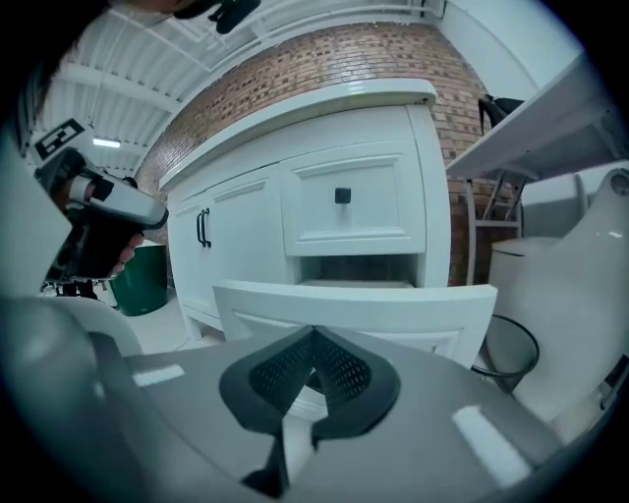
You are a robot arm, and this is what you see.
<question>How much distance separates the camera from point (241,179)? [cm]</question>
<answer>Approximately 35.0 cm.</answer>
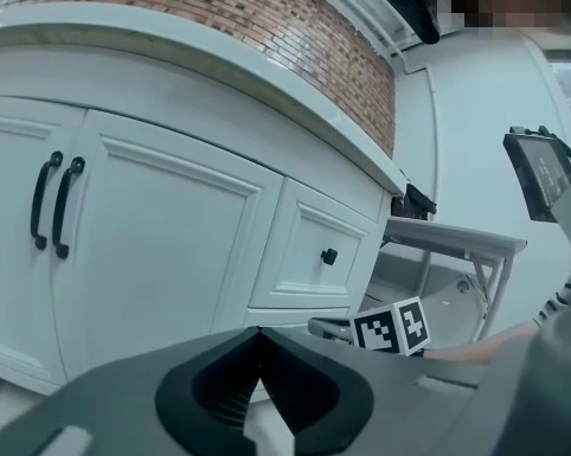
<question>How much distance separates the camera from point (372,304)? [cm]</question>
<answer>Approximately 72.2 cm.</answer>
